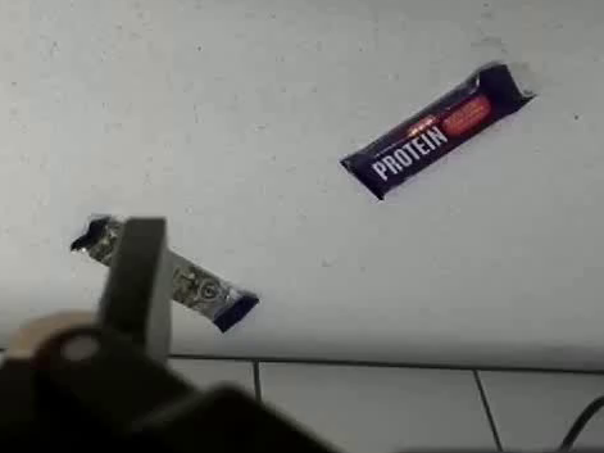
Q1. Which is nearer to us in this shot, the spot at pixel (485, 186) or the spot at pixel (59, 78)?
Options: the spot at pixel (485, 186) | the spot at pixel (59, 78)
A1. the spot at pixel (59, 78)

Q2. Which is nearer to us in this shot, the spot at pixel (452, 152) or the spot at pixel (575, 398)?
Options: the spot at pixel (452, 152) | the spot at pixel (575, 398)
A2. the spot at pixel (452, 152)

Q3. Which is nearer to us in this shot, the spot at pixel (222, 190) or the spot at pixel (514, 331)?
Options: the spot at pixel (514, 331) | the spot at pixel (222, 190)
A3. the spot at pixel (222, 190)

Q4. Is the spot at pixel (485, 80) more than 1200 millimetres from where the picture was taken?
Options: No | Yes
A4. No

